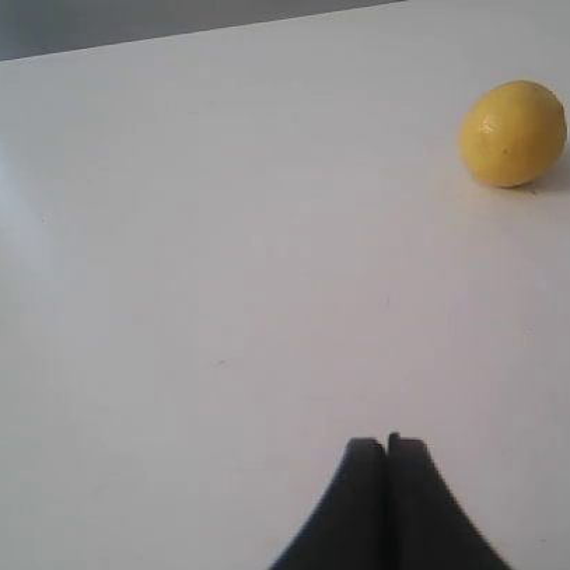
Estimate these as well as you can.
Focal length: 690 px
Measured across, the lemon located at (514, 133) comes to 0.061 meters.
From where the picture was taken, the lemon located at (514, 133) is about 0.373 meters away.
